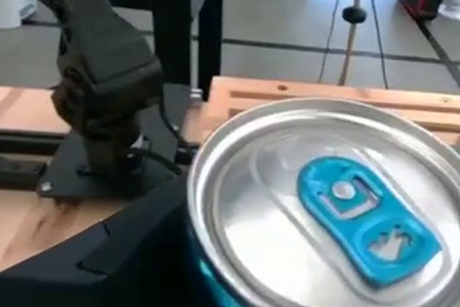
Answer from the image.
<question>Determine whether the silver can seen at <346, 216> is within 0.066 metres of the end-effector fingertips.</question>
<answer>yep</answer>
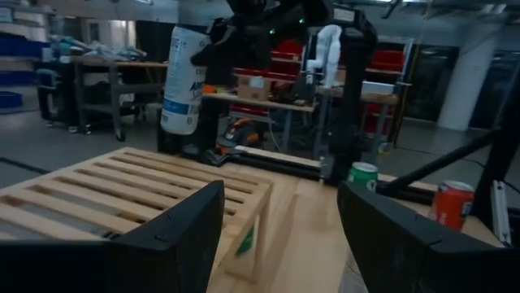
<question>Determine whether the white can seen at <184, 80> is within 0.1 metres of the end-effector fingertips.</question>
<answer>nope</answer>
